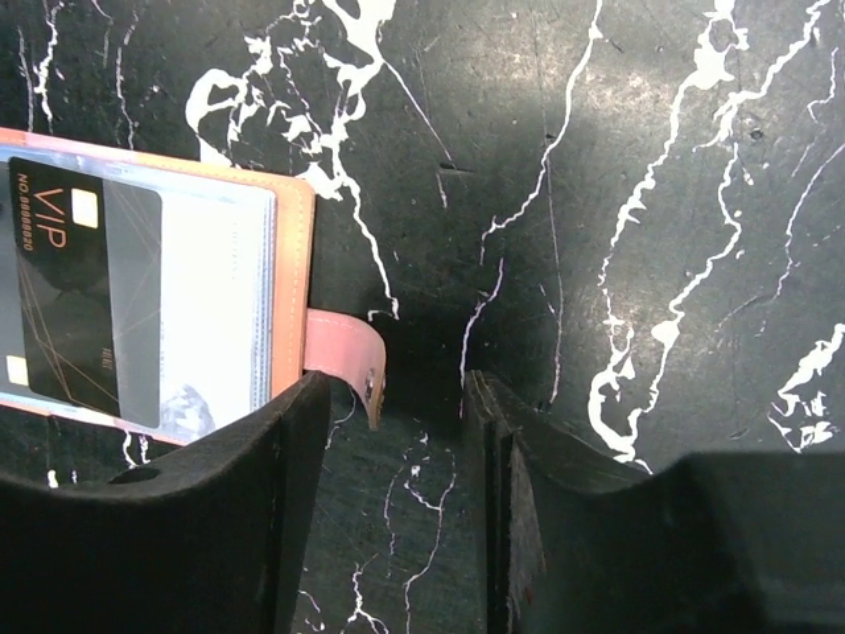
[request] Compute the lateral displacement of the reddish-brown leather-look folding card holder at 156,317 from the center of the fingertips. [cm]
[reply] left 8.0 cm
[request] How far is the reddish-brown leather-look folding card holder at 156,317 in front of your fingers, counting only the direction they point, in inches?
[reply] around 1.1 in
